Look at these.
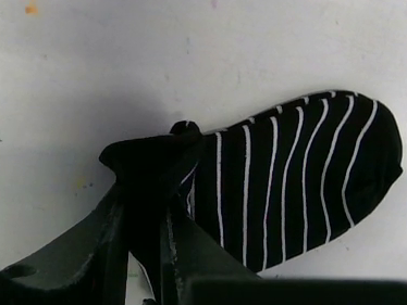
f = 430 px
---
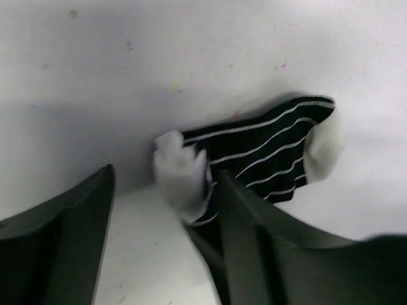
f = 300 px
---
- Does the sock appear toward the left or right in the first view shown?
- Right.
